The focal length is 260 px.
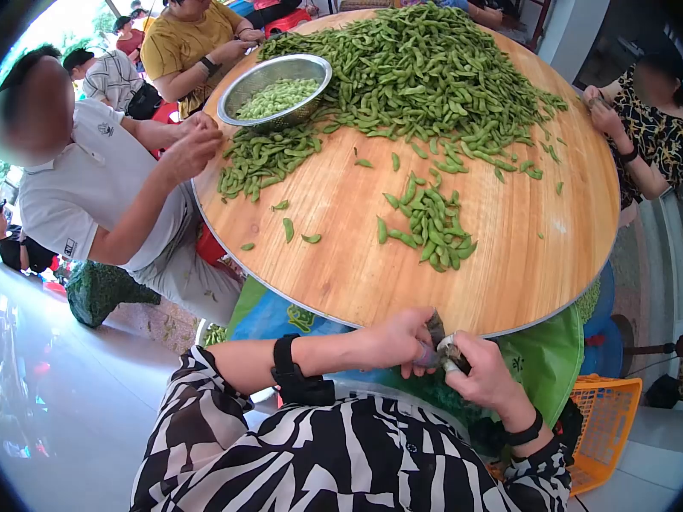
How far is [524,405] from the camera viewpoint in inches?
8.90

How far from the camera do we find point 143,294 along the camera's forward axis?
1.138 metres

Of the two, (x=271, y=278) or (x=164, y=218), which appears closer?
(x=271, y=278)

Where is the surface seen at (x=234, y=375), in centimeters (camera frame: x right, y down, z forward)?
(-12.2, 13.4, 25.7)

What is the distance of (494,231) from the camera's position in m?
0.375

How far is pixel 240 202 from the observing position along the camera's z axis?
44.6 cm

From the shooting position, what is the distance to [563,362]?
0.309 m

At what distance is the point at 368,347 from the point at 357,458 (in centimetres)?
11.7

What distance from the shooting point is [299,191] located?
43.7cm

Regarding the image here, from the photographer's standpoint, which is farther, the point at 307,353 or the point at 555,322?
the point at 555,322

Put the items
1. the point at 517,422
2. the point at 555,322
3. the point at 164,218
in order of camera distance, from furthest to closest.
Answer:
1. the point at 164,218
2. the point at 555,322
3. the point at 517,422

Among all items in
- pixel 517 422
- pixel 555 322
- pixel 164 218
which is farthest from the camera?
pixel 164 218

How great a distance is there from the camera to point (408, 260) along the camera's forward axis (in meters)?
0.379

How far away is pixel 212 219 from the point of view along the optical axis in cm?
44.9

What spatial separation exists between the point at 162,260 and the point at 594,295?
1460 mm

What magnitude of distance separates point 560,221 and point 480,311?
247 mm

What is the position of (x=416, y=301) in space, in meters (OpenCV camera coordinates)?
(0.107, 0.064, 0.361)

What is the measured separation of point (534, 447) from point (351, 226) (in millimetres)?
432

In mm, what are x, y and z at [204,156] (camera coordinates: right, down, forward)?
(-253, -187, 412)

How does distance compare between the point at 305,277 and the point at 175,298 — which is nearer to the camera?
the point at 305,277

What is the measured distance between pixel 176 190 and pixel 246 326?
1.504ft

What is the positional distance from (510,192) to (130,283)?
1.605 meters

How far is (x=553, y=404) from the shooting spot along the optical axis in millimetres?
288
